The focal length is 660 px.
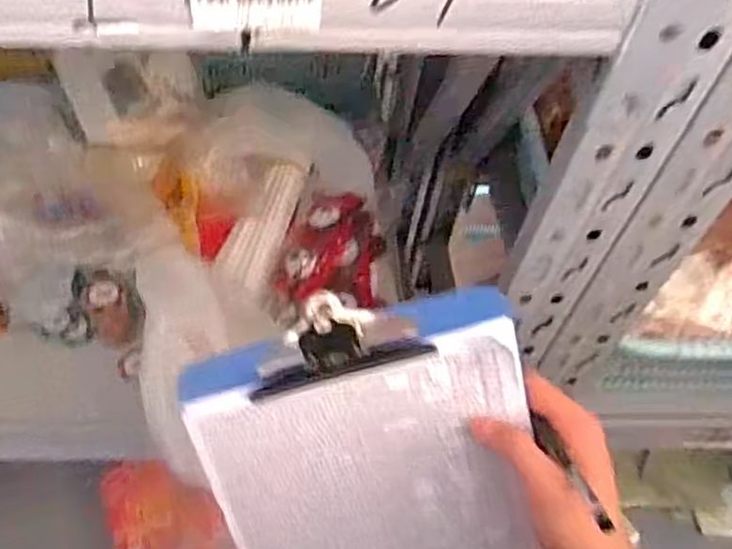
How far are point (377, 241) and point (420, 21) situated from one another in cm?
40.4

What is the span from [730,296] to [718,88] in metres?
0.32

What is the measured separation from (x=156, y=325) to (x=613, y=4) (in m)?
0.42

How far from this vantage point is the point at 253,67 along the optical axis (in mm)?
718

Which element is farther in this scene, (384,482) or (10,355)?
(10,355)

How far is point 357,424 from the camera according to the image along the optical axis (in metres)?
0.42

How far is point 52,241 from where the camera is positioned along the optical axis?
536mm

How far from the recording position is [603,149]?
0.37 meters

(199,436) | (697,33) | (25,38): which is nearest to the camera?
(25,38)

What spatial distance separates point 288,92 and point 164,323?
0.31 m

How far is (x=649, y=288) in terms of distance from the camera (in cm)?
46.9

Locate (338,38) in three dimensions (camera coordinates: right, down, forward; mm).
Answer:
(-14, -102, 302)

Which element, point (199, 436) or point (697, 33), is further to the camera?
point (199, 436)

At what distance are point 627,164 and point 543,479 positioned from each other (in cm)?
18.0

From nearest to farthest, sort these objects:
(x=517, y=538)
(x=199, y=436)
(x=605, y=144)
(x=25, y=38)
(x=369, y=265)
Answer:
(x=25, y=38)
(x=605, y=144)
(x=199, y=436)
(x=517, y=538)
(x=369, y=265)

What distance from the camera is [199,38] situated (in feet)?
0.97

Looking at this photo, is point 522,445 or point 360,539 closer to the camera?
point 522,445

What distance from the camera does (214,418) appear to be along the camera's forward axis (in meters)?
0.41

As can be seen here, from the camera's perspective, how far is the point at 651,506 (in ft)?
3.81

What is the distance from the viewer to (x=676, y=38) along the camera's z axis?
32.0 cm

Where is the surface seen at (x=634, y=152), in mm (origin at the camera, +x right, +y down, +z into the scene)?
(134, -60, 369)

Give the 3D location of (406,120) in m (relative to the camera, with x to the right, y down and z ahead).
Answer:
(0.041, -0.172, 0.789)

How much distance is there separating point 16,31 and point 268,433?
26.4cm
